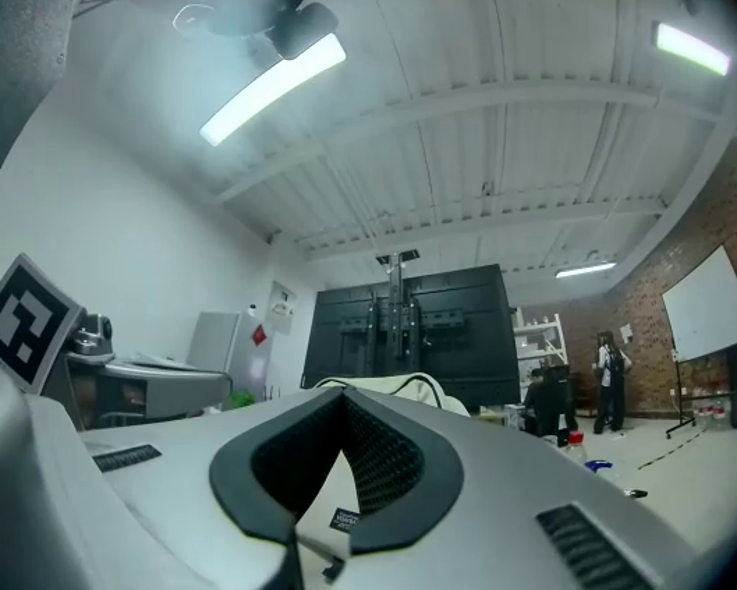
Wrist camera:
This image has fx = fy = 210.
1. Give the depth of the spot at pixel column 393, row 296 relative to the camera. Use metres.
About 1.13 m.
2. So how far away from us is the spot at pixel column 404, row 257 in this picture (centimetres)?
About 123 cm.
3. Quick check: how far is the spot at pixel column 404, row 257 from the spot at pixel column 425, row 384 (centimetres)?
About 96 cm.
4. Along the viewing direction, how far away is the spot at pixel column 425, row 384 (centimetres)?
About 36 cm.
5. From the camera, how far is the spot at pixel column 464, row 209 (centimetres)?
About 229 cm.
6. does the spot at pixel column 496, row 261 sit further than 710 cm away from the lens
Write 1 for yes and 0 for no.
0
